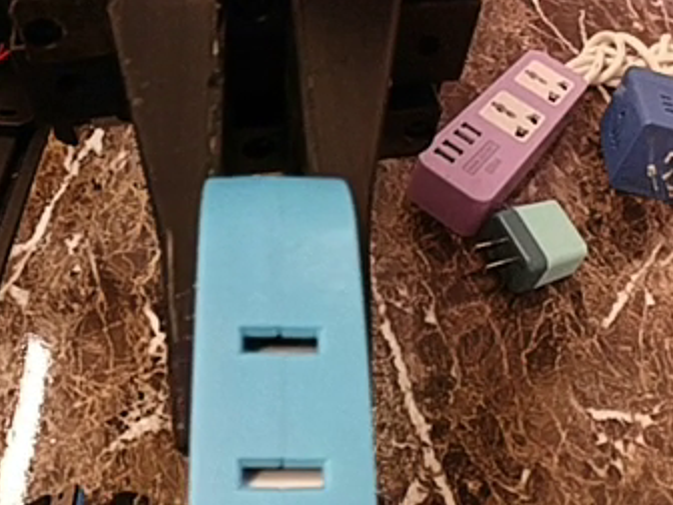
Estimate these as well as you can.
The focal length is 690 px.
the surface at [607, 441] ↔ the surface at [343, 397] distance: 30.0 centimeters
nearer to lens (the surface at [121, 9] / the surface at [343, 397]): the surface at [343, 397]
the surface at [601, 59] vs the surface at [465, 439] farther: the surface at [601, 59]
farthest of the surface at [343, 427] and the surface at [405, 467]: the surface at [405, 467]
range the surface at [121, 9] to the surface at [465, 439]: 26.1 centimeters
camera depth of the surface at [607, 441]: 32.1 centimeters
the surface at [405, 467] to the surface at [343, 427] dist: 24.9 centimeters
